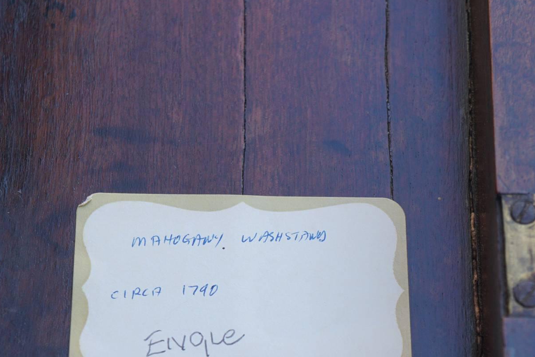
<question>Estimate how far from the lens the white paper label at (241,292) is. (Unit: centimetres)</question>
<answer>The depth is 35.3 cm.</answer>
